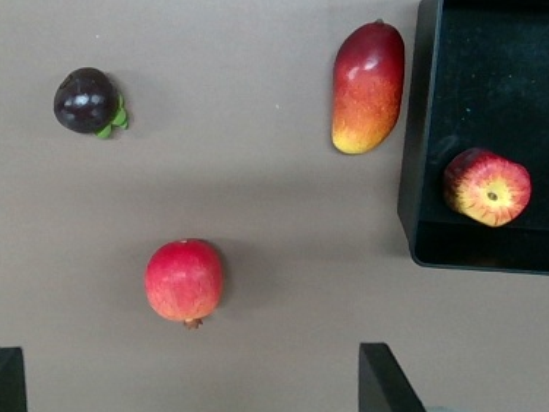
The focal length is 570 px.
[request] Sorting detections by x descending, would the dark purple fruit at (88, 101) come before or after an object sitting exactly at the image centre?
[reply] After.
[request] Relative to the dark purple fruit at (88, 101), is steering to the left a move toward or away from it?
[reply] Toward.
